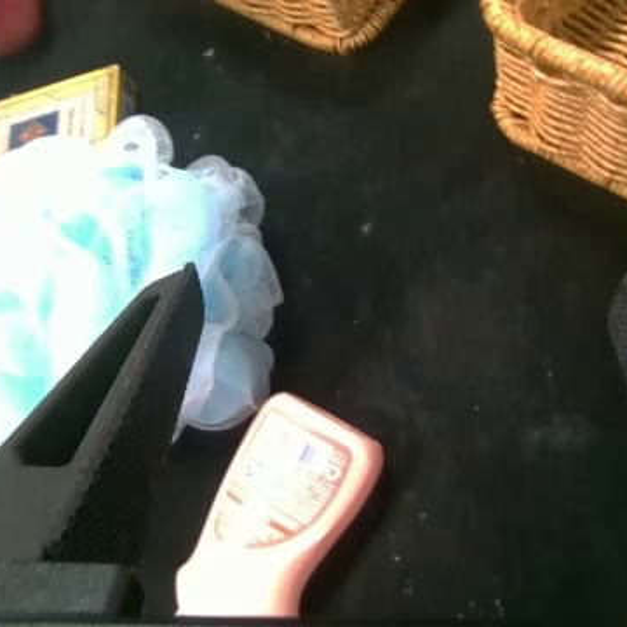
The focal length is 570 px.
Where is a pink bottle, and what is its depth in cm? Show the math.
Position in the image: (281, 505)
Edges: (216, 496), (328, 552)
Apparent span = √((328 - 216)² + (552 - 496)²) = 125 px
True span ≈ 5.1 cm
Distance from the camera = focal length × true span / apparent span = 570 × 5.1 / 125 = 23.3 cm
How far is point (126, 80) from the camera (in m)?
0.330
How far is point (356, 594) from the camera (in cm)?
22.1
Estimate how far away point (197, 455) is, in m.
0.256
